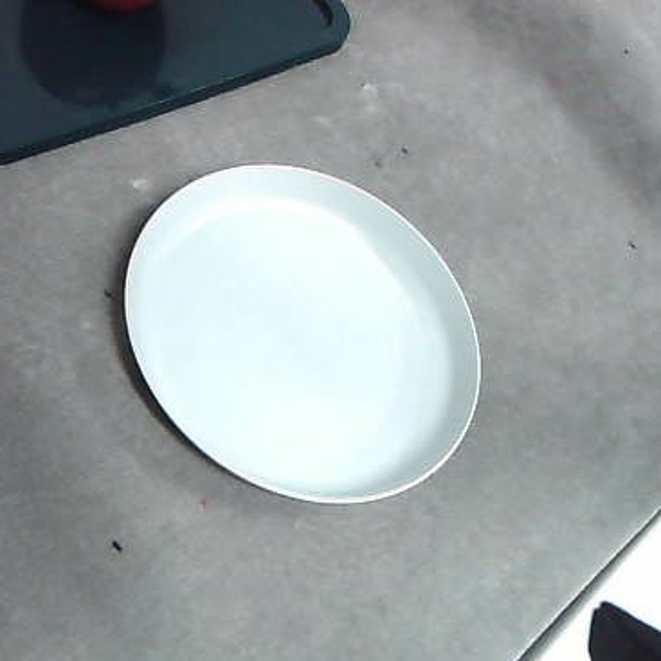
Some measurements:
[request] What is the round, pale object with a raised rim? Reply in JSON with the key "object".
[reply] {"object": "plate"}
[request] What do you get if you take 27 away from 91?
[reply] Taking 27 away from 91 leaves 64.
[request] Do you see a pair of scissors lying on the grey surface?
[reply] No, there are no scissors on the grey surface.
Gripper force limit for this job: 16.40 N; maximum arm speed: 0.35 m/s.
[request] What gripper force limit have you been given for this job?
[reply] The gripper force limit for this job is 16.40 N.
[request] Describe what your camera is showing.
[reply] An empty white plate with a raised rim sits on a grey surface, with part of a dark board or tray holding something red at the top left.
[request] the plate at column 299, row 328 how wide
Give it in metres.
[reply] 0.189
